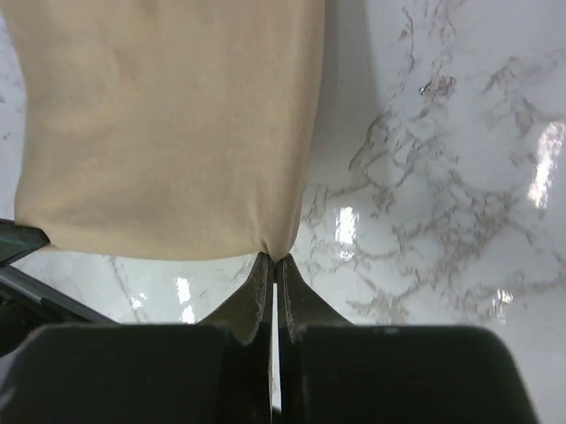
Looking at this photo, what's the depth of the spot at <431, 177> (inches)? Approximately 6.0 in.
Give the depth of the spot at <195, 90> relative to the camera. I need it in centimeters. Approximately 19.8 cm.
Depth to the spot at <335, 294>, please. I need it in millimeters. Approximately 199 mm.
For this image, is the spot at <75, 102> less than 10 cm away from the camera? No.
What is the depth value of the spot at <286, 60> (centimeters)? Approximately 16.0 cm.
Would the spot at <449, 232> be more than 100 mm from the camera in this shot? Yes.
